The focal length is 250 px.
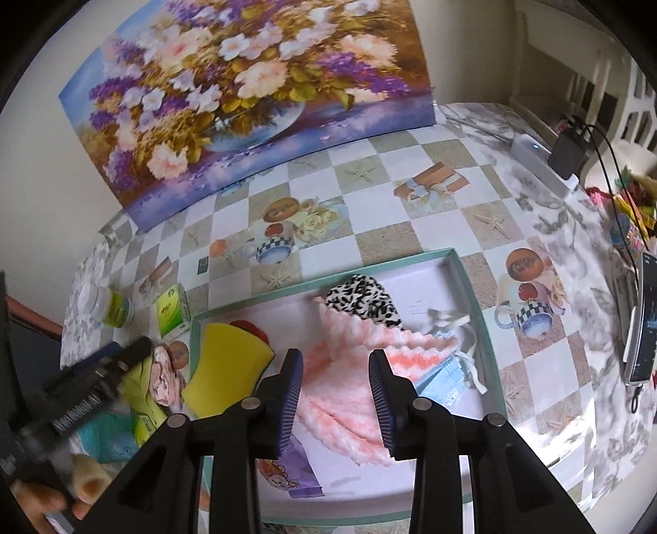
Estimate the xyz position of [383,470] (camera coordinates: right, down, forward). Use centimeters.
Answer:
(4.7, 16.7, 18.5)

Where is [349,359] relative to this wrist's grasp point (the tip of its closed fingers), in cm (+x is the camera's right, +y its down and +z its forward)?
(1.0, 1.1, 3.7)

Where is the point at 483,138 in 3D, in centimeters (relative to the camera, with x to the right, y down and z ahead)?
(24.1, -24.1, 29.7)

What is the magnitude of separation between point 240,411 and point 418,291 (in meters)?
0.21

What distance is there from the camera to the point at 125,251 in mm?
420

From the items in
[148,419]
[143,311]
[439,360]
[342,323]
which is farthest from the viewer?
[143,311]

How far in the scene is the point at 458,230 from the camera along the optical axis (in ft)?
0.84

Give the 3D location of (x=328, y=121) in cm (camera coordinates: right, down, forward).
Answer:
(-0.7, -25.2, 31.9)

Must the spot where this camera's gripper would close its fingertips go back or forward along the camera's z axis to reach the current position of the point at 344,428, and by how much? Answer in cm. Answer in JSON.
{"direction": "forward", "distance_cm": 4.9}

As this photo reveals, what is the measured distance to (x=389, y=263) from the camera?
9.06 inches

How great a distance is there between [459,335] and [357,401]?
0.384ft

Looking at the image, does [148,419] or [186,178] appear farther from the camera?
[186,178]

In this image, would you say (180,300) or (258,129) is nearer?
(180,300)

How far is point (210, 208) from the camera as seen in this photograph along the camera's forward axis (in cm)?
37.0

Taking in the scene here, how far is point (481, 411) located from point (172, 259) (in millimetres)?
463

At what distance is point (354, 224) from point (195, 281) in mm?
231

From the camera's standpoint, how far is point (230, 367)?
0.21 metres

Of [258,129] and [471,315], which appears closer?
[471,315]

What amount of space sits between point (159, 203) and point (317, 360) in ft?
1.36

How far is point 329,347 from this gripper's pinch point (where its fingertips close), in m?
0.08

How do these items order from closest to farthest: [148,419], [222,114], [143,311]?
[148,419] < [222,114] < [143,311]

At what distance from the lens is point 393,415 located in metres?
0.07

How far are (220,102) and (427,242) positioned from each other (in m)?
0.35

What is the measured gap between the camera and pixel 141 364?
0.25 m

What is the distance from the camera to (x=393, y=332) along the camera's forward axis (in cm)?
18.5

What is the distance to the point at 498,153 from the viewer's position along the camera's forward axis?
0.28 meters

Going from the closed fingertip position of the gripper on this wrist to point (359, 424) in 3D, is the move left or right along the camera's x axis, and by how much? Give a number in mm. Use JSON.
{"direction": "right", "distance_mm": 20}
